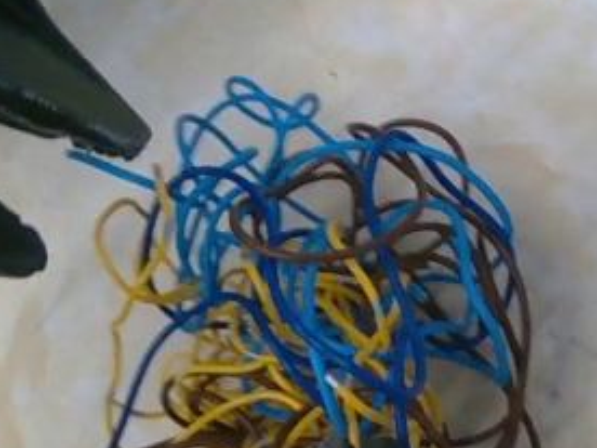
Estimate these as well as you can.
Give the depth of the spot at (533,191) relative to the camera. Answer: 215 mm
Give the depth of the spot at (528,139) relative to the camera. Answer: 221 mm
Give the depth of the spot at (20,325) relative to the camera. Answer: 274 mm
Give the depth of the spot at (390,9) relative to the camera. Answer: 254 mm
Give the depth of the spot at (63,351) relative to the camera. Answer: 263 mm
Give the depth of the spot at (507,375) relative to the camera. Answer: 191 mm
